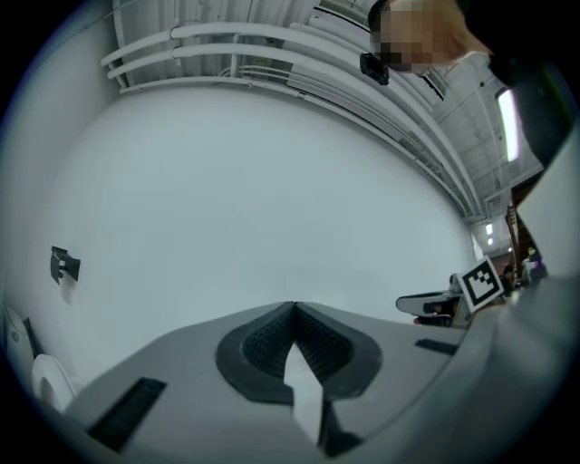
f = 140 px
Input: Check which of the spot at (248, 249) and the spot at (368, 172) is farther from the camera.
Output: spot at (368, 172)
Input: Give the depth of the spot at (340, 279) relative to the camera. In inches, please.
Output: 19.6
Input: If I'm looking through this camera, how far away is the spot at (405, 283), in inches?
Output: 23.3
Input: What's the depth of the spot at (327, 224) in this frame, in inches?
Output: 22.1
Input: what is distance between the spot at (368, 172) and the spot at (248, 249)
In inches, please.
Output: 33.8
Input: Could you work out the distance between the spot at (375, 287) and the spot at (327, 224), in inches?
Output: 14.2
